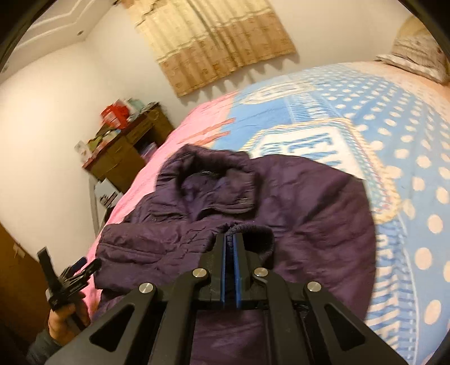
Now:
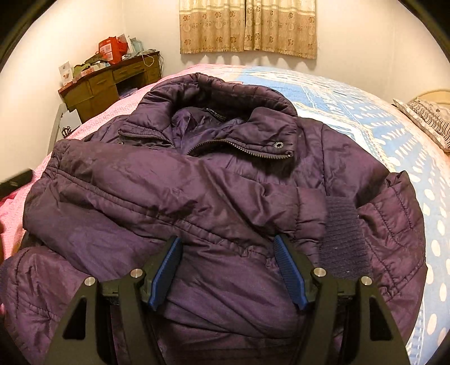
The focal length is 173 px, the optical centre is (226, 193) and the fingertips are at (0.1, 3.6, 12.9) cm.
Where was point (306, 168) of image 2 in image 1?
[268, 206]
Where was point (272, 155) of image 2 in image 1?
[241, 210]
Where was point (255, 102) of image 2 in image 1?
[226, 166]
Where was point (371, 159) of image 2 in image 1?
[330, 175]
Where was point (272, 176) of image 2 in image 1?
[247, 219]
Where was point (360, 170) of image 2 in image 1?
[314, 193]
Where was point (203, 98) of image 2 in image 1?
[198, 163]
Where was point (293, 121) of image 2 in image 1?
[249, 178]
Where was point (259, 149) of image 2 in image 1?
[233, 207]
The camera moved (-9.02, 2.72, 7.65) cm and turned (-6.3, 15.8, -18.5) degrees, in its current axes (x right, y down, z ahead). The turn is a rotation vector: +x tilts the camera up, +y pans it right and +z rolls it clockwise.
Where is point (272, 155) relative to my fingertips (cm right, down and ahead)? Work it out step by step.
Match in image 1: (241, 210)
Lens distortion: small
With the camera's turn undone = (241, 210) rotated by (6.3, -15.8, 18.5) degrees = (190, 187)
Parallax in x = 190 - 272 = -82 px
Pixels from centre = 190 - 226 = -36 px
Depth = (focal length * move right - pixels from centre * move ahead) / parallax = (173 * (-9.02) - (-36) * 7.65) / (-82) = (-1560.46 - (-275.4)) / (-82) = -1285.06 / (-82) = 15.7 cm
Right of the camera: about 4.3 cm
Down from the camera: about -3.5 cm
From the fingertips = (right, down, depth) - fingertips = (4.3, -3.5, 15.7) - (0.1, 3.6, 12.9) = (4.2, -7.1, 2.8) cm
Between the fingers? no
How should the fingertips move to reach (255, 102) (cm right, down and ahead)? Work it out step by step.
Match in image 1: (226, 166)
Lens distortion: significant, but it mostly cancels in the depth
With the camera's turn undone = (226, 166) rotated by (6.3, -15.8, 18.5) degrees = (190, 139)
Parallax in x = 190 - 255 = -65 px
Pixels from centre = 190 - 226 = -36 px
Depth = (focal length * move right - pixels from centre * move ahead) / parallax = (173 * (-9.02) - (-36) * 7.65) / (-65) = (-1560.46 - (-275.4)) / (-65) = -1285.06 / (-65) = 19.8 cm
Right of the camera: about 3.6 cm
Down from the camera: about -11.8 cm
From the fingertips = (right, down, depth) - fingertips = (3.6, -11.8, 19.8) - (0.1, 3.6, 12.9) = (3.5, -15.4, 6.9) cm
Between the fingers? no
